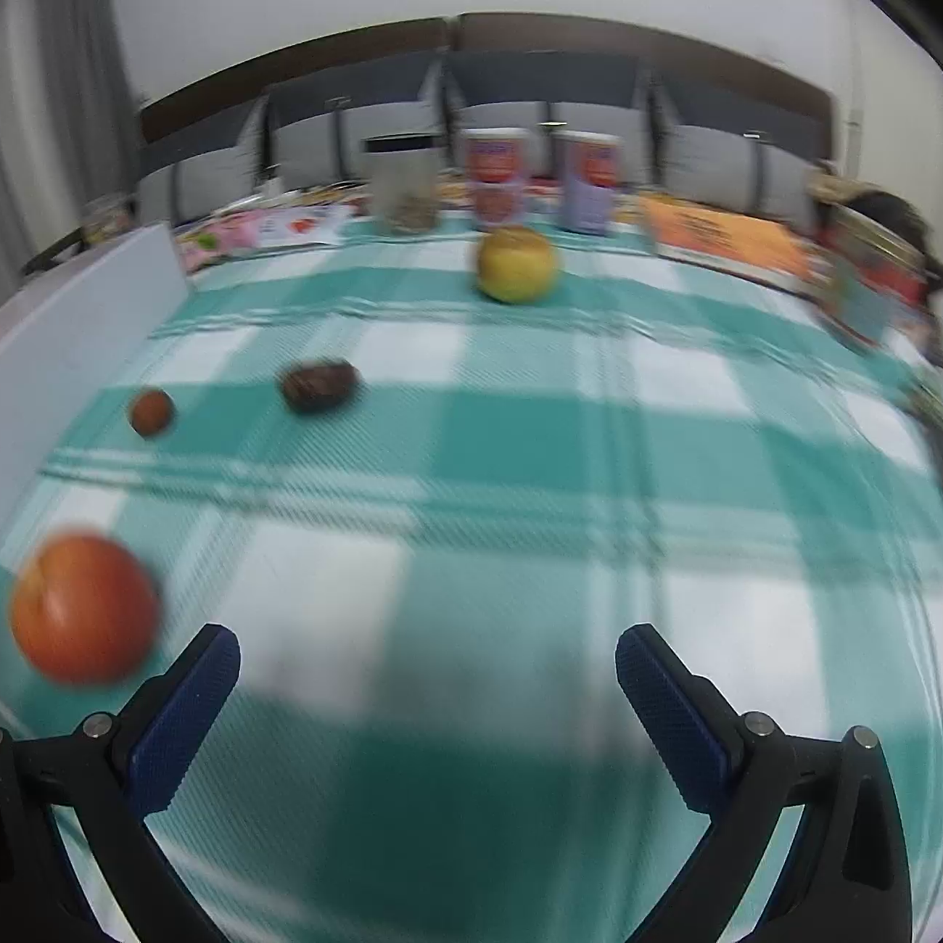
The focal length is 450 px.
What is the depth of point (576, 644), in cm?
14.2
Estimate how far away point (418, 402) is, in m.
0.231
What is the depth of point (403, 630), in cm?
15.3
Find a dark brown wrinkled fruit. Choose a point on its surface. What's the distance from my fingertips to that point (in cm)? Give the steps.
Where the fingertips would meet: at (429, 621), depth: about 12.9 cm
Dark brown wrinkled fruit: at (311, 387), depth: about 21.9 cm
Forward = object depth - fingertip depth = 21.9 - 12.9 = 9.0 cm
Right of the fingertips: about -5.9 cm
Down from the fingertips: about -9.3 cm
Total distance = sqrt(forward^2 + right^2 + down^2) = sqrt(9.0^2 + (-5.9)^2 + (-9.3)^2) = 14.2 cm
